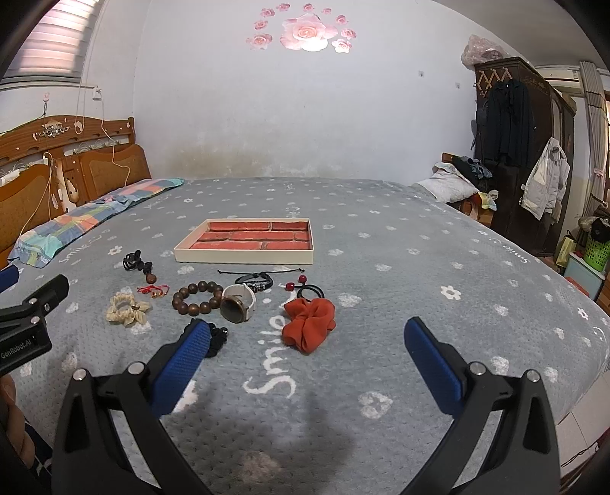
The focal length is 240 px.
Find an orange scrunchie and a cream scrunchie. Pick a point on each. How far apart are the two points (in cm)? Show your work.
Orange scrunchie: pixel (312, 318), depth ≈ 27.8 cm
Cream scrunchie: pixel (130, 313), depth ≈ 29.0 cm
Gap in the image plane ≈ 29.0 cm
Depth gap = 29.0 - 27.8 = 1.2 cm
Straight-line distance = √(gap in the image plane² + depth gap²) = √(29.0² + 1.2²) = 29.0 cm
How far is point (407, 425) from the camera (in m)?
0.181
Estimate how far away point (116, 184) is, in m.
1.172
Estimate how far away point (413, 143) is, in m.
1.690
